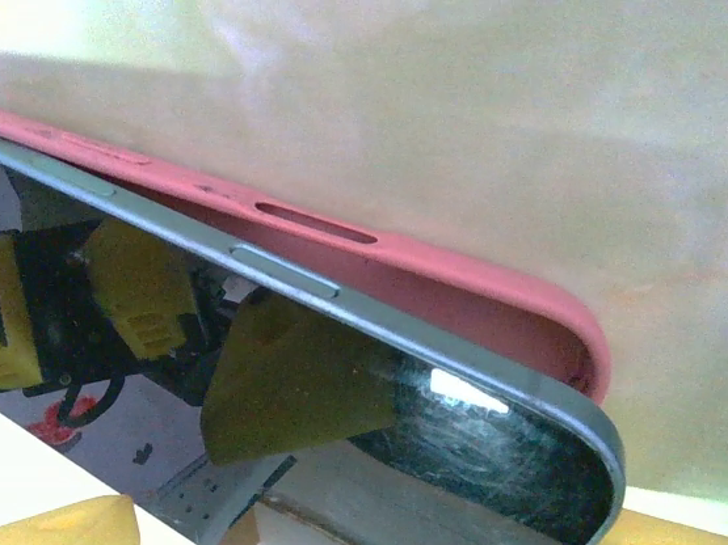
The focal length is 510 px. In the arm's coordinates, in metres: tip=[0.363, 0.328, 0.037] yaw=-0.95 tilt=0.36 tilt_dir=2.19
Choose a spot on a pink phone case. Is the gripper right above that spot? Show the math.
Pink phone case: at (416, 270)
Where the gripper would land: (359, 438)
Offset right in the image ~ 0.011 m
Offset up in the image ~ 0.043 m
Image right, in the arm's axes = (cos(yaw), sin(yaw)) = (cos(-0.95), sin(-0.95)) = (0.582, -0.813)
Image up, in the arm's axes = (-sin(yaw), cos(yaw)) = (0.813, 0.582)
Move = offset right * image right + offset up * image up = 0.011 * (0.582, -0.813) + 0.043 * (0.813, 0.582) = (0.041, 0.016) m
Goal = tip + move = (0.363, 0.328) + (0.041, 0.016) = (0.404, 0.344) m
Length of the move = sqrt(0.041**2 + 0.016**2) = 0.044 m
Lined up (within 0.02 m)? 0.044 >= 0.02, so no
